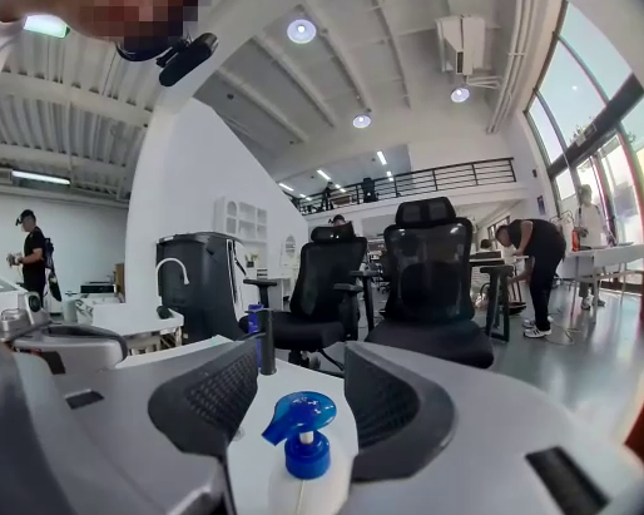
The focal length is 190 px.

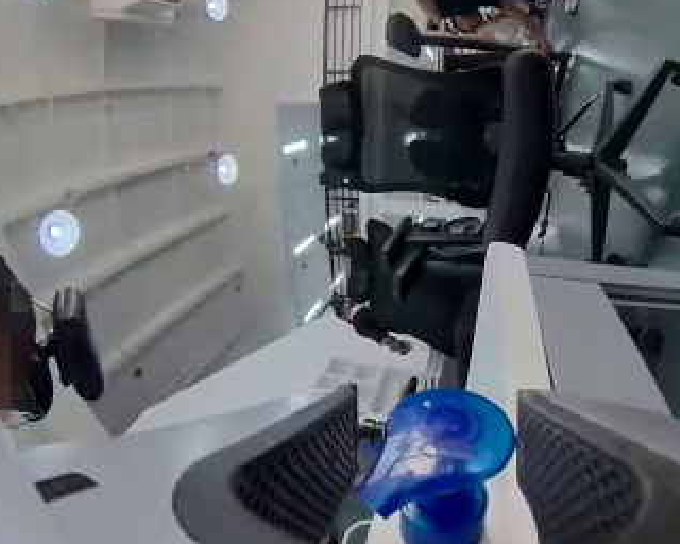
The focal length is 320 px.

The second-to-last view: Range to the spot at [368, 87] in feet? About 14.9 feet.
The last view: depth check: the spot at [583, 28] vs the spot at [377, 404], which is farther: The spot at [377, 404].
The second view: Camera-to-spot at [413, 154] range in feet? About 3.6 feet.
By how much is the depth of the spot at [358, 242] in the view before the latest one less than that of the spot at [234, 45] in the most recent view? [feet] 15.0 feet.
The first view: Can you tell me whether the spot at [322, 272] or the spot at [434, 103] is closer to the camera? The spot at [322, 272].
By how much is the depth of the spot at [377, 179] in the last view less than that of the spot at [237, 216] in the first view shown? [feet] 5.4 feet.
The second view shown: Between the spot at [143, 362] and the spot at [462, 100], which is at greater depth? The spot at [143, 362].
